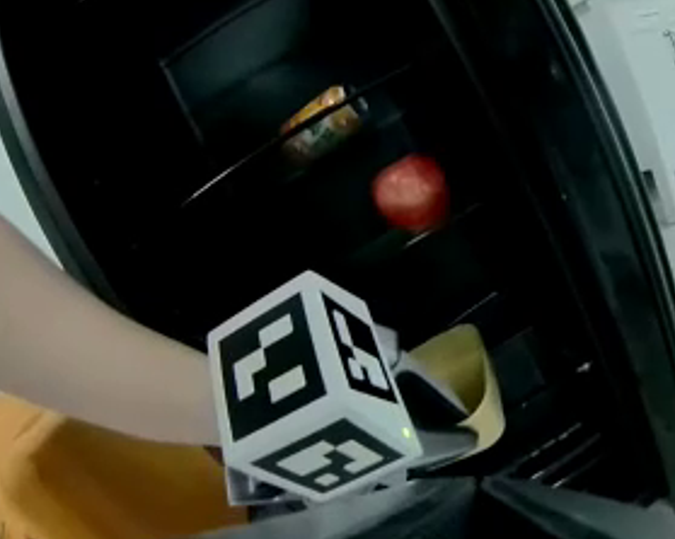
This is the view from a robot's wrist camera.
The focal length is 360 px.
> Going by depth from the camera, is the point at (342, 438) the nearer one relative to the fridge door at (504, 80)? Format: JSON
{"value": true}
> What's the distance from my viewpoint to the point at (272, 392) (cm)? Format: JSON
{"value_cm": 15.4}
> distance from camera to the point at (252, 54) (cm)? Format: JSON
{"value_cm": 53.5}
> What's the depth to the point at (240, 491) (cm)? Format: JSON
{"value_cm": 23.9}
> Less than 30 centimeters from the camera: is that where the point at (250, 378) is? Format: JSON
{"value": true}
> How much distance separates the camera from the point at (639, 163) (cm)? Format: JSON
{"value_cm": 82.3}
